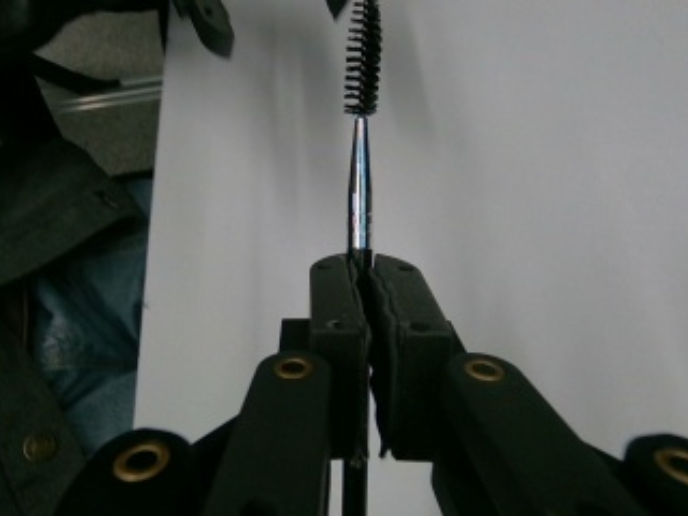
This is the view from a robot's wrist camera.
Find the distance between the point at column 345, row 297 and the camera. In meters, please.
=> ~0.087 meters
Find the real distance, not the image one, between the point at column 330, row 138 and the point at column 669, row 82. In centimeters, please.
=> ~19.5 centimeters
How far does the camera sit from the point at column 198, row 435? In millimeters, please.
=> ~204 millimeters
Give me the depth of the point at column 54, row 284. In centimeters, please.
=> ~33.5 centimeters
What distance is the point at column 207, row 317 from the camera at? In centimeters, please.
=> ~23.0 centimeters
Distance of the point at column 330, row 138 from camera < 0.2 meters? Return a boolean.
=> false
